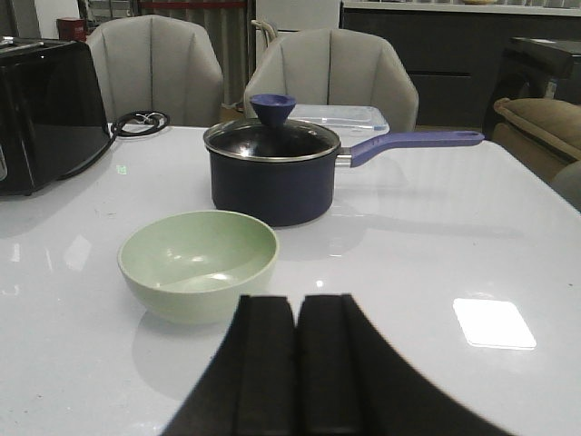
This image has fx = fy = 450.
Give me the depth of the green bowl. approx. 47.2 cm
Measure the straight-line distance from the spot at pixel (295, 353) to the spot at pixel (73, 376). approx. 30.2 cm
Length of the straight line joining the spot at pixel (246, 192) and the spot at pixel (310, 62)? approx. 103.6 cm
